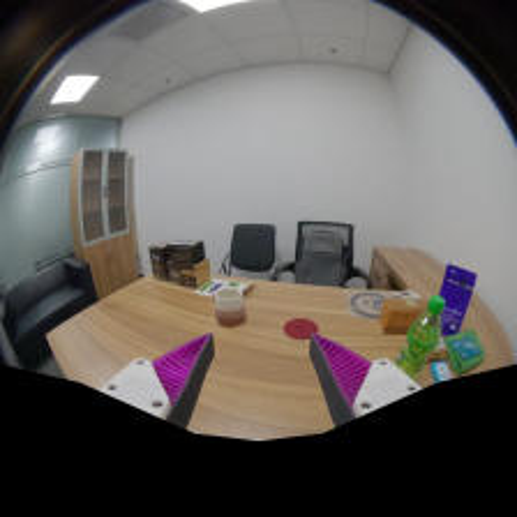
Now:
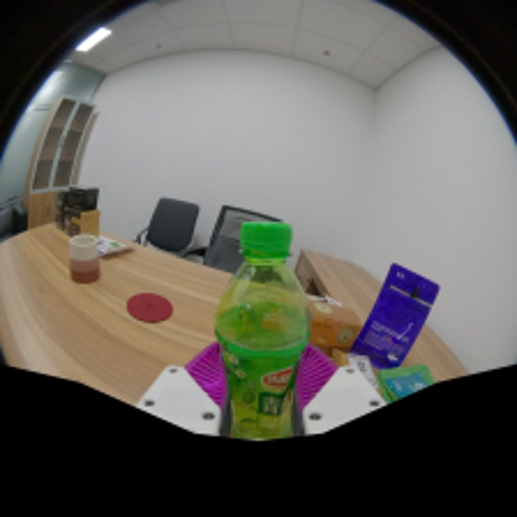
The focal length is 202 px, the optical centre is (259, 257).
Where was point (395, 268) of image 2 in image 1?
[449, 267]
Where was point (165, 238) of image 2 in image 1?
[250, 261]
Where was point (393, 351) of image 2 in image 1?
[453, 323]
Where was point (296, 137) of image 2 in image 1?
[341, 142]
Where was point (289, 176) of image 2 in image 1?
[346, 180]
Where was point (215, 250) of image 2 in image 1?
[303, 264]
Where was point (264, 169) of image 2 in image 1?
[322, 179]
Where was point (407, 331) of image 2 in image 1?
[460, 308]
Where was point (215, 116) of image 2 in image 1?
[261, 138]
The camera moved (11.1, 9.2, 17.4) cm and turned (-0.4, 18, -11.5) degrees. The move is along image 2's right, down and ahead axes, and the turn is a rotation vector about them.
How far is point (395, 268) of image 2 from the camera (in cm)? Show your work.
Same point in image 1: (449, 267)
Lens distortion: too large to triangulate
Depth by eye ≈ 30.7 cm
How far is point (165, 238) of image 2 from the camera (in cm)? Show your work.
Same point in image 1: (250, 261)
Lens distortion: too large to triangulate
Depth by eye ≈ 137.0 cm
